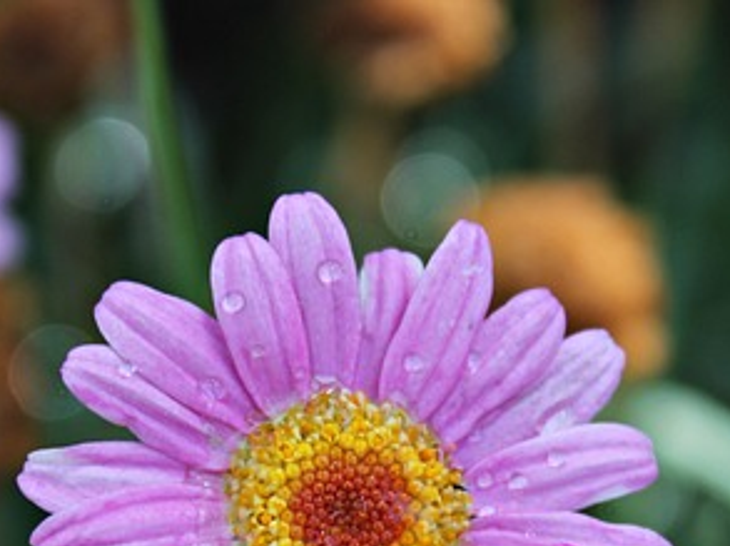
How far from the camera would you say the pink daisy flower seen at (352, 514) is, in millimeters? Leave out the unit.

213

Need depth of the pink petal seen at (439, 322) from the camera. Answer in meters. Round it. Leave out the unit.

0.21

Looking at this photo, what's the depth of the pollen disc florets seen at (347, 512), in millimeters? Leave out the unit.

213

